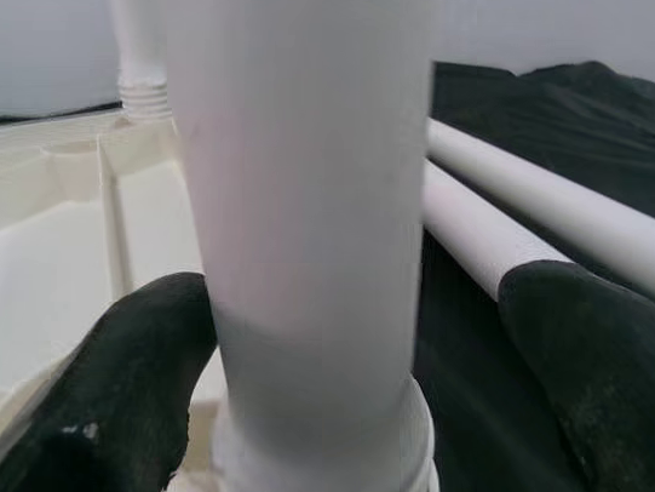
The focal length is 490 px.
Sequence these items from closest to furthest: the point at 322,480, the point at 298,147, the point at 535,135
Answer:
the point at 298,147
the point at 322,480
the point at 535,135

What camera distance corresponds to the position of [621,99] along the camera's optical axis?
0.418 m

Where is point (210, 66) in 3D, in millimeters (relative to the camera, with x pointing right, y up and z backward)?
(-15, 23, -61)

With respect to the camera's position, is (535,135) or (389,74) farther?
(535,135)

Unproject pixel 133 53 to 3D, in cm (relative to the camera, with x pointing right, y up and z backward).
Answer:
(-14.8, 14.6, -36.6)

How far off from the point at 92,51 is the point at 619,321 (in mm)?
399

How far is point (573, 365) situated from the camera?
74 mm

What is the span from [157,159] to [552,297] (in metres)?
0.287

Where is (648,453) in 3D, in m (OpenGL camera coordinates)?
(0.040, -0.026, -0.062)

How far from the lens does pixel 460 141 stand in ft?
1.027

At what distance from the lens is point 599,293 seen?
0.254 feet

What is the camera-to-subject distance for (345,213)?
2.59 inches

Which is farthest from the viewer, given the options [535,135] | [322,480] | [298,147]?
[535,135]

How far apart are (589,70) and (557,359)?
467mm

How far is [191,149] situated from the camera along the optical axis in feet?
0.228

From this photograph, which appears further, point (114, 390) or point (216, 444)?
point (216, 444)

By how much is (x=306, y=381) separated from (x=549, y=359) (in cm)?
3.9

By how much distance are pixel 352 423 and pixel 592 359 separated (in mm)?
39

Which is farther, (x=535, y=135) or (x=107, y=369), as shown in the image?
(x=535, y=135)

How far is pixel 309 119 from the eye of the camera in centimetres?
6.0

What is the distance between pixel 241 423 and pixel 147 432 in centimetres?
2.7

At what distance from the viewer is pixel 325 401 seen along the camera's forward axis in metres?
0.079

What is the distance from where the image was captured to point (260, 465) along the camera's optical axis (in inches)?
3.45
